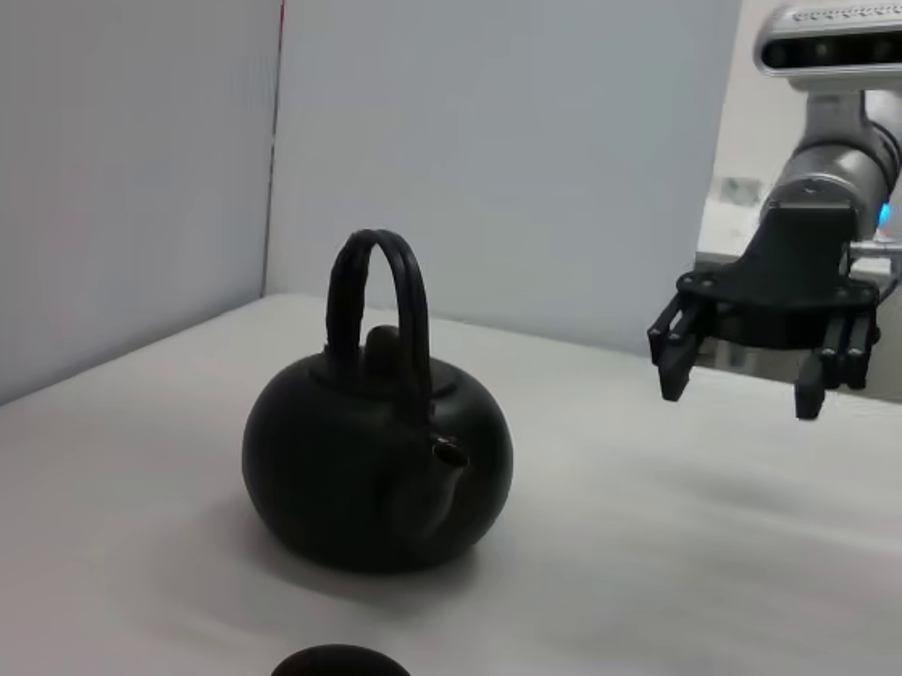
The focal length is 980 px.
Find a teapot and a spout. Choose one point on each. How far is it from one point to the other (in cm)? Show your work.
Teapot: at (376, 446), depth ≈ 43.6 cm
Spout: at (423, 497), depth ≈ 43.1 cm
Gap across the image ≈ 3.0 cm
Depth gap = 43.6 − 43.1 = 0.5 cm
Distance = √(gap across the image² + depth gap²) = √(3.0² + 0.5²) = 3.0 cm
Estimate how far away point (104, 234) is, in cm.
71.4
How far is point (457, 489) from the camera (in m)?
0.445
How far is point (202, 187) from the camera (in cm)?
83.7
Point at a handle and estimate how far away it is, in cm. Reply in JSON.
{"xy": [347, 284], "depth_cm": 47.2}
